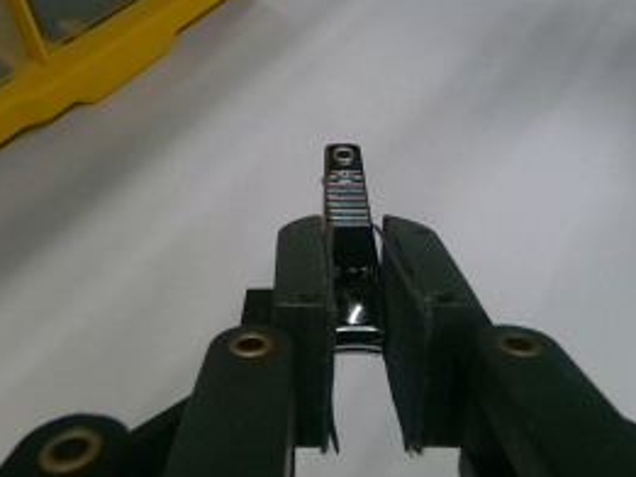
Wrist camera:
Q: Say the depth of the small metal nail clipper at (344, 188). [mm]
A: 109
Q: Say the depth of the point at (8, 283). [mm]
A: 190
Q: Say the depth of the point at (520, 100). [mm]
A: 272
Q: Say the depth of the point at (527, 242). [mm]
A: 227
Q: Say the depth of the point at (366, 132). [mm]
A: 249
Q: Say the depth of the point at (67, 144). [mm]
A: 226
